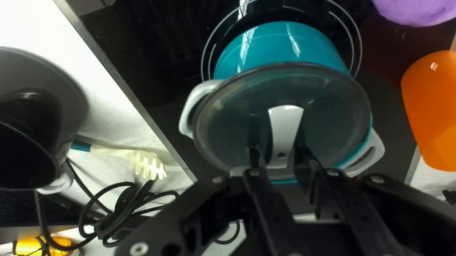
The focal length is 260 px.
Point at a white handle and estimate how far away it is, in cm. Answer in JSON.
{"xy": [285, 122], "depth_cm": 14.4}
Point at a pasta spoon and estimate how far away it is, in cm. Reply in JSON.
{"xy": [145, 163], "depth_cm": 32.9}
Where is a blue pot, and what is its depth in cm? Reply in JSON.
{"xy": [281, 46], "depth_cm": 16.1}
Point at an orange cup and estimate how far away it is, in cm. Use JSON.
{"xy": [433, 106], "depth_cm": 20.1}
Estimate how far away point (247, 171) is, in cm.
12.8
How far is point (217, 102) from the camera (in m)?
0.141
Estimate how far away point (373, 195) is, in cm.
11.5
